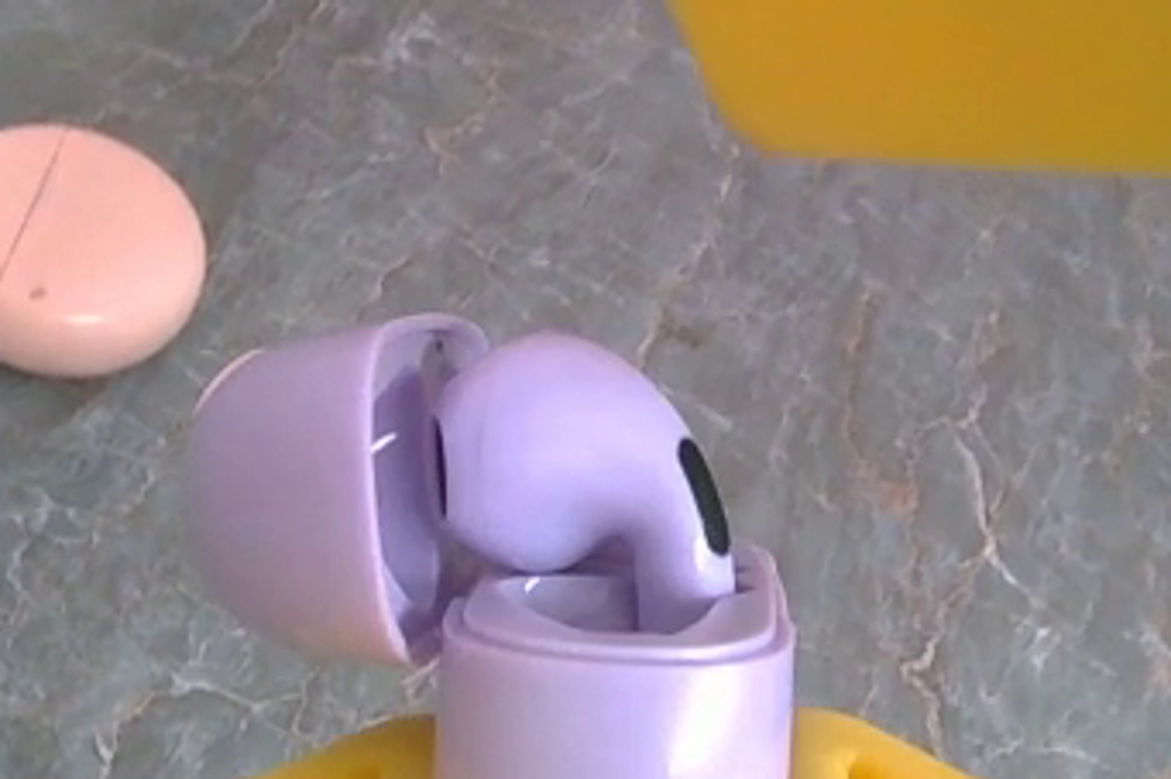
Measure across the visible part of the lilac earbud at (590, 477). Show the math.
Actual size ≈ 1.3 cm
Opposite edges: (556, 569), (633, 367)
Size in pixels = √((633 - 556)² + (569 - 367)²) = 216 px
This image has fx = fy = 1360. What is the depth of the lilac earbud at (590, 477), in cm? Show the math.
Depth = focal length × actual size / size in pixels = 1360 × 1.3 / 216 = 8.2 cm
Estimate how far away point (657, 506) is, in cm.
7.5
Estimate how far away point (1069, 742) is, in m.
0.301
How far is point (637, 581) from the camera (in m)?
0.076
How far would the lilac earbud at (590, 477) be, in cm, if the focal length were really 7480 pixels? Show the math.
Depth = focal length × actual size / size in pixels = 7480 × 1.3 / 216 = 45.0 cm
